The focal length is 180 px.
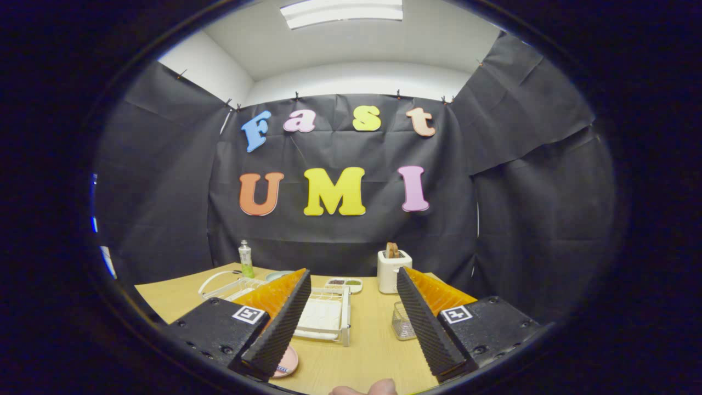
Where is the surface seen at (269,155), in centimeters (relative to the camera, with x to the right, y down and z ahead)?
(-53.1, -32.7, 95.8)

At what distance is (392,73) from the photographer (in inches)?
43.25

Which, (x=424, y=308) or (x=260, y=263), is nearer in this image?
(x=424, y=308)

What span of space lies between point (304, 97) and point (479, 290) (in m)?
1.87

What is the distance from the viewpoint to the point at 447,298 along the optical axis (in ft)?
0.27

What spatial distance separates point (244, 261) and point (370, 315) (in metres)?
0.60

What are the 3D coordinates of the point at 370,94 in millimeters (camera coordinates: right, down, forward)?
(102, -873, 1027)

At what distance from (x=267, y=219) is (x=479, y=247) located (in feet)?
4.07

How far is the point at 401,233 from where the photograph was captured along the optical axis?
91.2 cm

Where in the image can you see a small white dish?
(344, 283)

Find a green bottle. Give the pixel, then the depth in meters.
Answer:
[245,259], 0.640 meters

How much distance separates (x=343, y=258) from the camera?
0.88m

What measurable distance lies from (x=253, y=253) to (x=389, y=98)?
145.8 cm

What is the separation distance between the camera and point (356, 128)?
0.99 metres

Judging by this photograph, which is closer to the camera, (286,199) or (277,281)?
(277,281)

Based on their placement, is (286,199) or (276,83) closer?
(286,199)

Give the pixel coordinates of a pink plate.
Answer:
(289,363)

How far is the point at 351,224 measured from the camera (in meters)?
0.91

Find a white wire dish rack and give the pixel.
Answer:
[347,314]

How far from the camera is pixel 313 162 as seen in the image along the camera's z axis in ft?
3.14

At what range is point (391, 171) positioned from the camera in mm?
958

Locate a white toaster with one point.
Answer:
(390, 272)

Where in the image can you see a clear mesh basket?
(402, 322)
